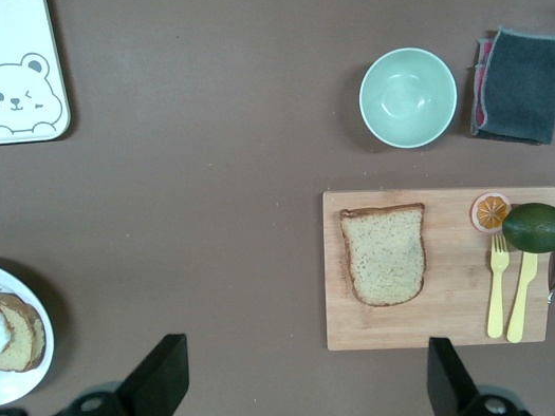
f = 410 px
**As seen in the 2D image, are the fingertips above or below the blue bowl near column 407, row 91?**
below

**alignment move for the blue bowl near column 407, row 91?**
right by 10.5 cm, up by 15.6 cm

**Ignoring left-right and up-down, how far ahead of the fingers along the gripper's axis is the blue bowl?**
around 39.4 cm

